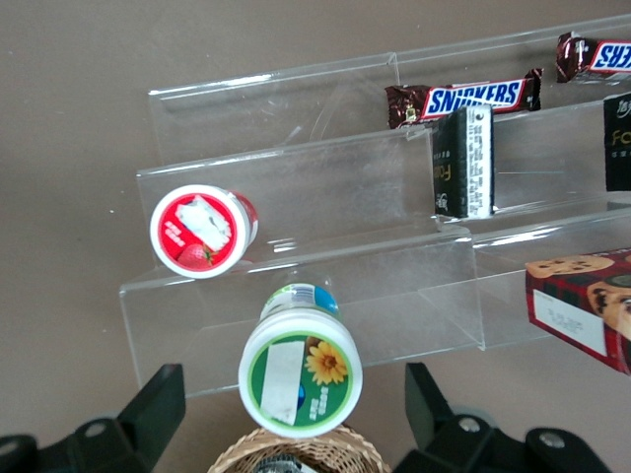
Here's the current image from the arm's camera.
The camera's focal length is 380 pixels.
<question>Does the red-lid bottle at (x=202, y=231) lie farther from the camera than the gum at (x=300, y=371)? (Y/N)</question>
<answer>Y</answer>
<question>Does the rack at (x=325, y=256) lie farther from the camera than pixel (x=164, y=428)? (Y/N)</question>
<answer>Y</answer>
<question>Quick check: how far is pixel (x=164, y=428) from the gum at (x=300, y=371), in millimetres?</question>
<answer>57</answer>
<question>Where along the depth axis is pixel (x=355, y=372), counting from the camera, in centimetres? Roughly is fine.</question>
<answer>16</answer>
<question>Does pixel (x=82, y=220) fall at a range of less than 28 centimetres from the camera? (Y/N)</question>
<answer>N</answer>
